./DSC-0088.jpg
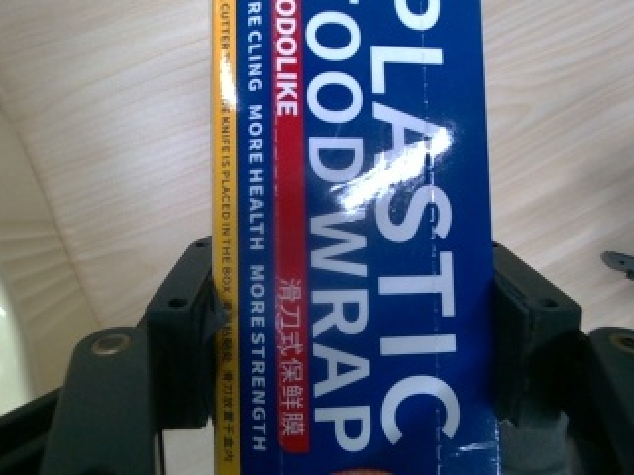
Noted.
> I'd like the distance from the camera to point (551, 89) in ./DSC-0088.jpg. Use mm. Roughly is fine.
364
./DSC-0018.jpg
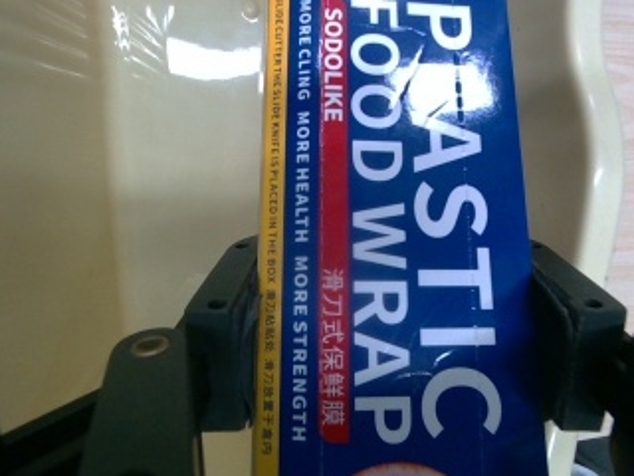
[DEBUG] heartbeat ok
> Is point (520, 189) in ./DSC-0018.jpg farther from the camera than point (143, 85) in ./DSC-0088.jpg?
No
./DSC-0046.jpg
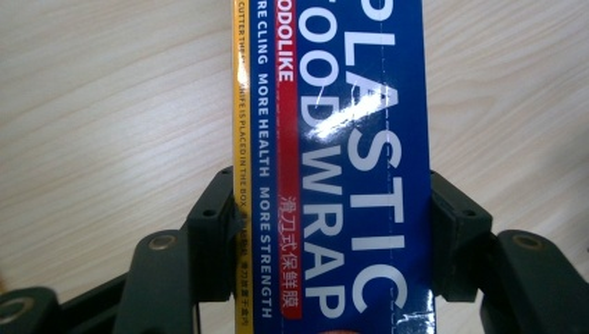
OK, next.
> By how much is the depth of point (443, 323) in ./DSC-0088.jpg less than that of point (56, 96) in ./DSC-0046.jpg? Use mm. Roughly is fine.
94
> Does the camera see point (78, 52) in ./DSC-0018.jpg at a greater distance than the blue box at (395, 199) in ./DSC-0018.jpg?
Yes
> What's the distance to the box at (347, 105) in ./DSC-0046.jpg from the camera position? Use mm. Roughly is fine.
85
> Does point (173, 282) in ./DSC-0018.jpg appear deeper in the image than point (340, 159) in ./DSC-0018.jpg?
Yes
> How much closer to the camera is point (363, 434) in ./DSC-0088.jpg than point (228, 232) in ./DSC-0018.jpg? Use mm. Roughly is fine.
155
